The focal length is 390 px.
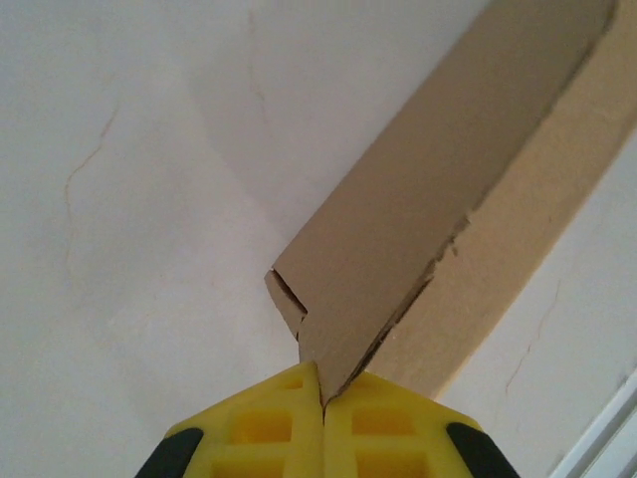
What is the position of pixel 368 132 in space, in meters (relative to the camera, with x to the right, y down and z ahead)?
(0.038, -0.080, 0.296)

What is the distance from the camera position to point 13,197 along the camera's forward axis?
0.284 meters

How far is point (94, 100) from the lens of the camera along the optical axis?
0.290m

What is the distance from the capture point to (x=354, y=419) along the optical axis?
7.1cm

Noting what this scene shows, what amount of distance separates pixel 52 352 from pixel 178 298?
9.8cm

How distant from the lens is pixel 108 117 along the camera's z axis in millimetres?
289

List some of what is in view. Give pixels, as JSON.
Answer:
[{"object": "paper box", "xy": [419, 219]}]

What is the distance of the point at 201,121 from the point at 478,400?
0.958 feet

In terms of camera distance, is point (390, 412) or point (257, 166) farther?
point (257, 166)

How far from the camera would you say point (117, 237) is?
0.934 ft

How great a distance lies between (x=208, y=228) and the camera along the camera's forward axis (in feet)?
0.944

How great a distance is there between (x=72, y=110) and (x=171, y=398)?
225mm

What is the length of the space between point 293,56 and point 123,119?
0.445ft

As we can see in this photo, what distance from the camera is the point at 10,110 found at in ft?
0.942

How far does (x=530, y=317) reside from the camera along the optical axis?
0.293 metres

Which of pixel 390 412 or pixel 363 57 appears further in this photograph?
pixel 363 57

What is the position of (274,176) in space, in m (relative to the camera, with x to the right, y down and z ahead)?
(-0.033, -0.046, 0.292)

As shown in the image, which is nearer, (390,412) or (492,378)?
(390,412)
